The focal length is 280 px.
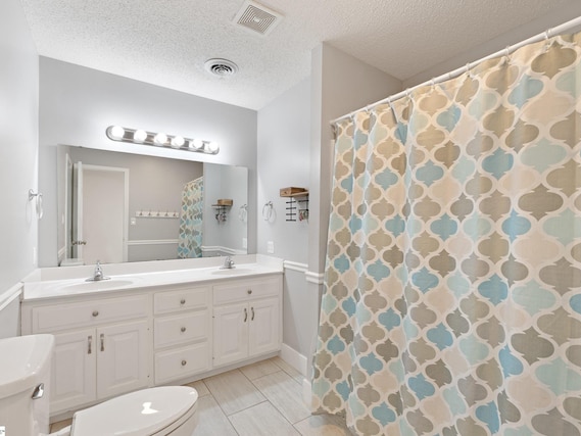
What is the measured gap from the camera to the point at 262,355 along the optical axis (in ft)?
8.43

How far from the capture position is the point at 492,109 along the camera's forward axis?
1.14 meters

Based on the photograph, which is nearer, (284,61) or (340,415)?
(340,415)

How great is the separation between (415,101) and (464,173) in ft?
1.56

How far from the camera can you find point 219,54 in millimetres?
2149

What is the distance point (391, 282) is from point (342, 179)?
0.72 meters

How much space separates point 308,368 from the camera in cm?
209

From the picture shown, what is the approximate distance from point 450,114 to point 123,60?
7.80ft

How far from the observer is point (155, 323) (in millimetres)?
2084

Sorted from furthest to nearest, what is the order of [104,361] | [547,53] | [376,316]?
1. [104,361]
2. [376,316]
3. [547,53]

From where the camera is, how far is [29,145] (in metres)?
1.89

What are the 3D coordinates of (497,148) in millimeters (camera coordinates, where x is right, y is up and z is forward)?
(860, 287, 1132)

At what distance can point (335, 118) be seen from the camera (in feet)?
6.57

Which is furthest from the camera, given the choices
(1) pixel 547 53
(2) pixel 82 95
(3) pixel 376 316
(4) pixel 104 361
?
(2) pixel 82 95

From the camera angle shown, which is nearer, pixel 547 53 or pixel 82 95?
pixel 547 53

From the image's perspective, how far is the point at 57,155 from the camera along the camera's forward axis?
227cm

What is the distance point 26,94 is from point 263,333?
2382mm

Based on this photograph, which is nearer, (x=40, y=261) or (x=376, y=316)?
(x=376, y=316)

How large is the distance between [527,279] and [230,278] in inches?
77.2

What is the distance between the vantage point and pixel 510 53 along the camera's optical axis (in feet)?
3.66

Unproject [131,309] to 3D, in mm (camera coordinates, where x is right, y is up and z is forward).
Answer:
(-1093, -635, 1999)

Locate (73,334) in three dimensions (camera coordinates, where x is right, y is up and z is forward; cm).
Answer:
(-136, -73, 183)

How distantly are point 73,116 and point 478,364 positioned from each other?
10.2ft
